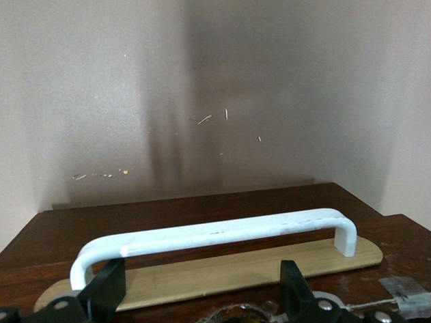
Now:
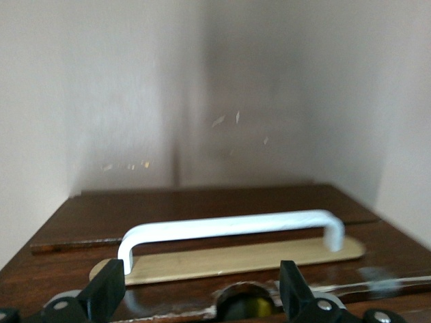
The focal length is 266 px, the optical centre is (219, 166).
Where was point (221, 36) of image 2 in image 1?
[204, 19]
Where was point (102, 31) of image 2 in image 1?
[59, 16]
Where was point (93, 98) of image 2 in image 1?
[56, 99]
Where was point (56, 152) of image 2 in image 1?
[17, 163]
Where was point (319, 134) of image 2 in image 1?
[319, 130]
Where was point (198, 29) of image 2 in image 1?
[176, 12]
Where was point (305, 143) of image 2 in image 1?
[304, 140]
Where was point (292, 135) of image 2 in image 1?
[290, 132]
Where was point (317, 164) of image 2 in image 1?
[317, 163]
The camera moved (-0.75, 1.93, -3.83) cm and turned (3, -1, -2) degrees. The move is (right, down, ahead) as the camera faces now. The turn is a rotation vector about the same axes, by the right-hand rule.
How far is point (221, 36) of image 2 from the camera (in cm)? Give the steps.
In image 1: (204, 19)
Lens distortion: small
With the camera's turn undone = (204, 19) rotated by (-3, 1, 2) degrees = (214, 36)
Disparity in x = 214 - 221 = -7 px, too small to triangulate
Depth ≈ 28.9 cm
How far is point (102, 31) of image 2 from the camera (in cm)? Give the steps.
In image 1: (59, 16)
Lens distortion: small
With the camera's turn undone = (59, 16) rotated by (-3, 1, 2) degrees = (74, 30)
Disparity in x = 74 - 102 = -28 px
Pixels from centre = 74 - 219 = -145 px
Depth = (focal length · move right - pixels from centre · move ahead) / disparity = (266 · (-0.75) - (-145) · (-3.83)) / (-28) = (-199.5 - 555.35) / (-28) = -754.85 / (-28) = 27.0 cm
